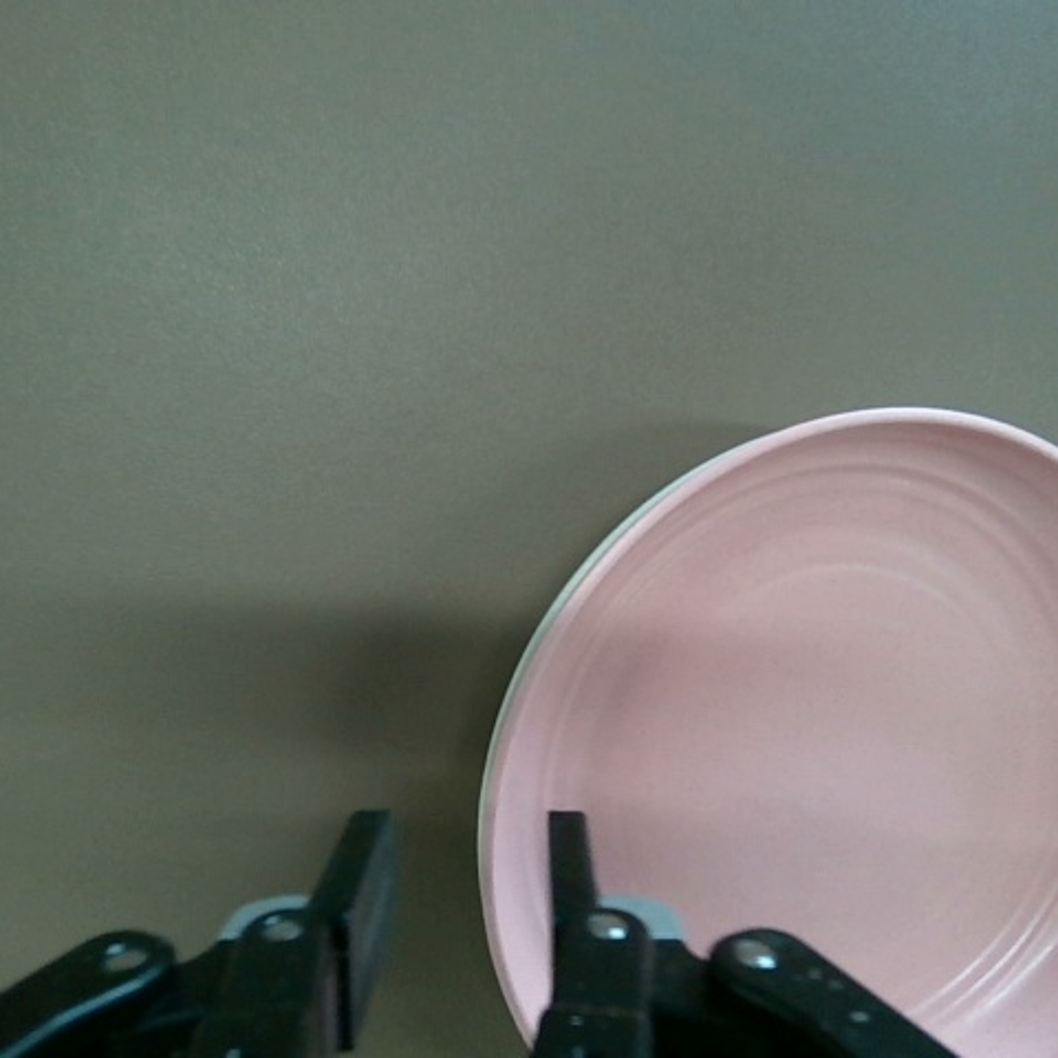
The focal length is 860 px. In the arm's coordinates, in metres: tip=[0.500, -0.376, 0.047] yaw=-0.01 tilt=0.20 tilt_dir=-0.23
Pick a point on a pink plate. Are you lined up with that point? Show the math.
Pink plate: at (867, 730)
Going straight down, the gripper lands at: (438, 756)
Offset right in the picture ≈ 0.095 m
Offset up in the picture ≈ 0.012 m
Picture right, in the arm's axes = (cos(yaw), sin(yaw)) = (cos(-0.01), sin(-0.01)) = (1.000, -0.010)
Picture up, in the arm's axes = (-sin(yaw), cos(yaw)) = (0.010, 1.000)
Move = offset right × picture right + offset up × picture up = 0.095 × (1.000, -0.010) + 0.012 × (0.010, 1.000) = (0.095, 0.011) m
Goal = tip + move = (0.500, -0.376) + (0.095, 0.011) = (0.595, -0.365) m
Length of the move = √(0.095² + 0.011²) = 0.096 m
Lined up (within 0.02 m)? 0.096 ≥ 0.02, so no
